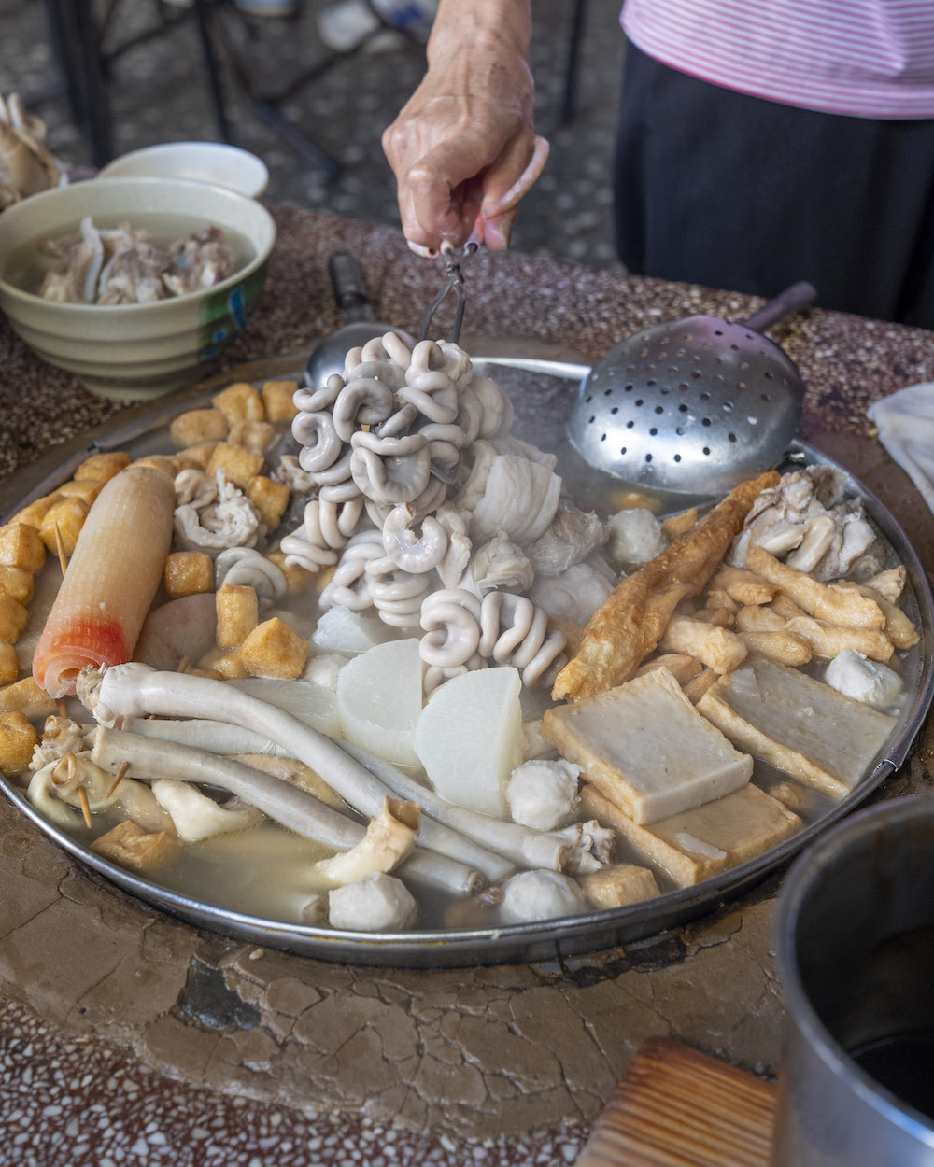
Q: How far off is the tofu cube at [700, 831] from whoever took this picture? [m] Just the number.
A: 0.780
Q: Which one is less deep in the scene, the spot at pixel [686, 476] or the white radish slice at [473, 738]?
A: white radish slice at [473, 738]
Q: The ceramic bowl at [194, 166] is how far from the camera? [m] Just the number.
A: 1.270
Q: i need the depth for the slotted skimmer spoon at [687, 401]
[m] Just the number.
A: 0.992
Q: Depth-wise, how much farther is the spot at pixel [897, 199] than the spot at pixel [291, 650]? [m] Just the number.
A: 0.320
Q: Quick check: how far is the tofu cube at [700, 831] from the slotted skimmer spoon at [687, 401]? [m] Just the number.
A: 0.316
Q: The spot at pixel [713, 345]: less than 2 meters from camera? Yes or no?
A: yes
